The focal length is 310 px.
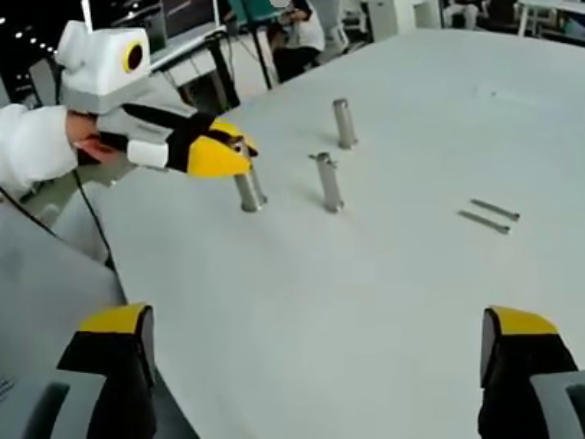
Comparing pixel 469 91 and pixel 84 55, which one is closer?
pixel 84 55

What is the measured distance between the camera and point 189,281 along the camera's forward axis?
28.5 centimetres

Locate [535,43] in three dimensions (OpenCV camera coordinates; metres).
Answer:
(0.725, -0.489, 0.573)

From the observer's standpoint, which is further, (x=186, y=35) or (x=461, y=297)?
(x=186, y=35)

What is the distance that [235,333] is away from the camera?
22.9 cm

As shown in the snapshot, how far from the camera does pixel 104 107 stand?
0.638 ft

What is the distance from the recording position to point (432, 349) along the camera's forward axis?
0.577 feet

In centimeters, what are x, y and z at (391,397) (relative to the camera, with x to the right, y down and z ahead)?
(5.9, 11.4, 16.1)

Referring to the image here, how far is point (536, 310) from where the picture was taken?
0.161 m

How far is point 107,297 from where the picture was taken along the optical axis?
0.945ft

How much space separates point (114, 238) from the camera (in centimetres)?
37.6

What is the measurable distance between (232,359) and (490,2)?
4.816 meters

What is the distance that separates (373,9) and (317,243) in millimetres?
3558

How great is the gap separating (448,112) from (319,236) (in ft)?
0.947

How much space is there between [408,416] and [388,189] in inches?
8.80

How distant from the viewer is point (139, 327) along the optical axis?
3.42 inches

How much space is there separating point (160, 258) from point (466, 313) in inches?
11.91

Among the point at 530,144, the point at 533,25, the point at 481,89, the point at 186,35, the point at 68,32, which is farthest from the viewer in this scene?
the point at 533,25

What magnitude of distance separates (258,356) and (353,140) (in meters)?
0.290

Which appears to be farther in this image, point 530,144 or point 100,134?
point 530,144

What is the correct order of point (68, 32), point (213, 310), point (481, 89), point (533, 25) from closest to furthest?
point (68, 32)
point (213, 310)
point (481, 89)
point (533, 25)

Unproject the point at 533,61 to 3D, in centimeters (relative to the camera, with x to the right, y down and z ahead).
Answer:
(56.9, -34.7, 47.4)

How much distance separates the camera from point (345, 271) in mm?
247
